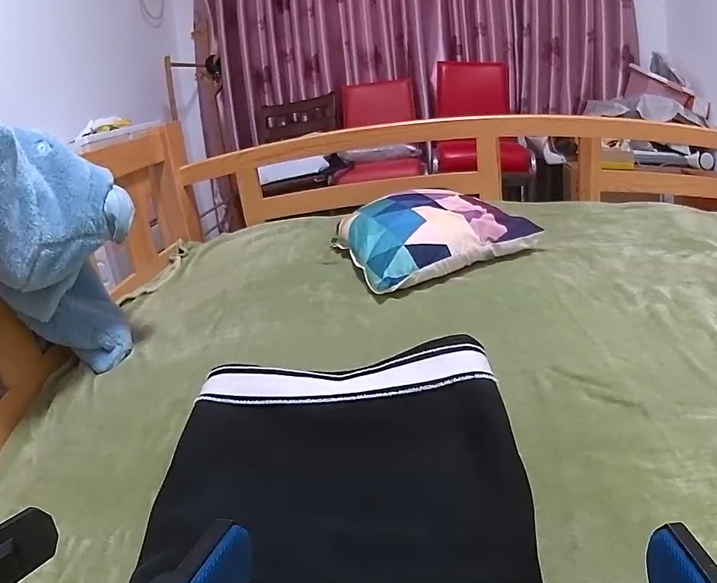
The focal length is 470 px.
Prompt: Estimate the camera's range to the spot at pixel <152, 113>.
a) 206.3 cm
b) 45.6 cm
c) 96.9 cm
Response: a)

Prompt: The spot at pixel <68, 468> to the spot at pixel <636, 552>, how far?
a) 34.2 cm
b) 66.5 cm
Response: b)

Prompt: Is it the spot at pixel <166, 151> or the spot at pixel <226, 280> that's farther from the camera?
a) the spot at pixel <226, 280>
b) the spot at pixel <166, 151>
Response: b)

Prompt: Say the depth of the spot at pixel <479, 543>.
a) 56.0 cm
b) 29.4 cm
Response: b)

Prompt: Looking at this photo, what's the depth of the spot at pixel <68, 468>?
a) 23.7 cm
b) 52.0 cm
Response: b)

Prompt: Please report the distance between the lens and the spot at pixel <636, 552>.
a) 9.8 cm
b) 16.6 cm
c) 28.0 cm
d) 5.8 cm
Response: c)

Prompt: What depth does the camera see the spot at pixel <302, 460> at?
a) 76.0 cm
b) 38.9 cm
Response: b)

